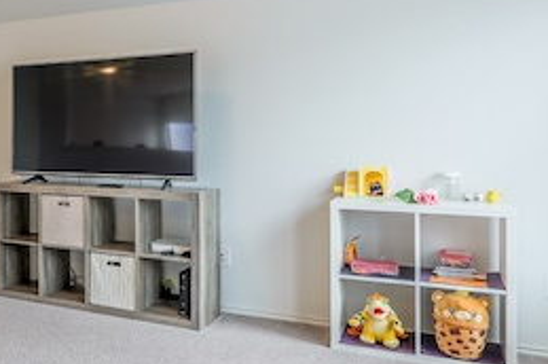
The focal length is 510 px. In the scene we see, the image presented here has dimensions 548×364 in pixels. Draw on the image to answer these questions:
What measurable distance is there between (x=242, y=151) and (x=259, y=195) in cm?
28

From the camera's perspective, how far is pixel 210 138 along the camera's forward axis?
10.3 ft

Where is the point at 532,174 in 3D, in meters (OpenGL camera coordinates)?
(1.24, 0.06, -2.60)

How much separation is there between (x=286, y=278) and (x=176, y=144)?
1.00m

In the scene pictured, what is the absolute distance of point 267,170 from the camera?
3047 millimetres

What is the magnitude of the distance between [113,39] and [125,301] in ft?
5.55

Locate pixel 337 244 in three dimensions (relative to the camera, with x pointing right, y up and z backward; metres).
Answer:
(0.30, -0.30, -2.66)

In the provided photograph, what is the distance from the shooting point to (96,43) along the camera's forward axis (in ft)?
11.0

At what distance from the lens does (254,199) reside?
3.09 metres

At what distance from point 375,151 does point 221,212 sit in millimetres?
1005

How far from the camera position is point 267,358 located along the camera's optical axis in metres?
2.57

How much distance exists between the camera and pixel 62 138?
3273 mm

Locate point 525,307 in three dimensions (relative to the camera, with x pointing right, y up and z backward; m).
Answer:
(1.21, -0.59, -2.66)

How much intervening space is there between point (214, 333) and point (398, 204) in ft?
3.99

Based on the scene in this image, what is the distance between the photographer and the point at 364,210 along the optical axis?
2.72m

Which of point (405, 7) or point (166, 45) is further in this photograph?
point (166, 45)

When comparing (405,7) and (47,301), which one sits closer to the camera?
(405,7)

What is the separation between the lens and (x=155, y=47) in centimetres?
322

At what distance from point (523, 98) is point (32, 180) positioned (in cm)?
303

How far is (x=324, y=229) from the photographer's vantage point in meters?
2.97
